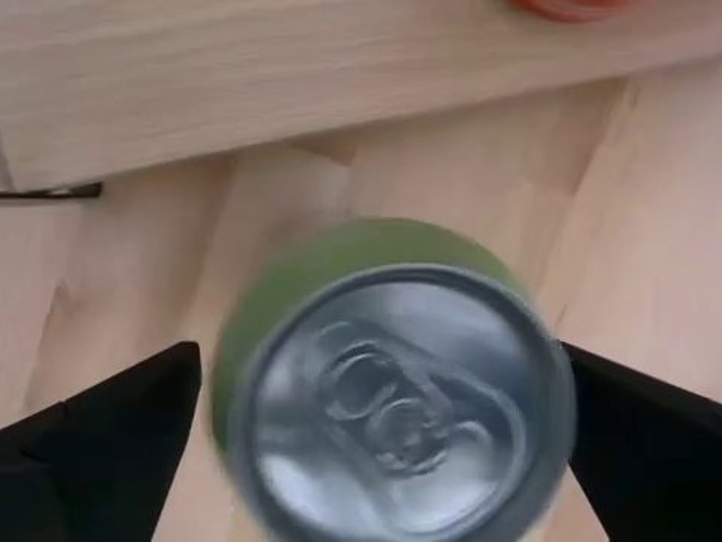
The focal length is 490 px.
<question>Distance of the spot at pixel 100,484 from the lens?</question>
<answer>About 2.5 in from the camera.</answer>
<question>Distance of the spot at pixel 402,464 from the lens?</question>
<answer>About 3.0 in from the camera.</answer>
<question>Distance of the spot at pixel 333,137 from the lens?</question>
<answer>About 7.4 in from the camera.</answer>
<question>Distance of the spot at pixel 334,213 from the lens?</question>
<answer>About 7.5 in from the camera.</answer>
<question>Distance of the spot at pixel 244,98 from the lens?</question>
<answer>About 5.5 in from the camera.</answer>
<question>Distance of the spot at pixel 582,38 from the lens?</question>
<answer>About 6.2 in from the camera.</answer>
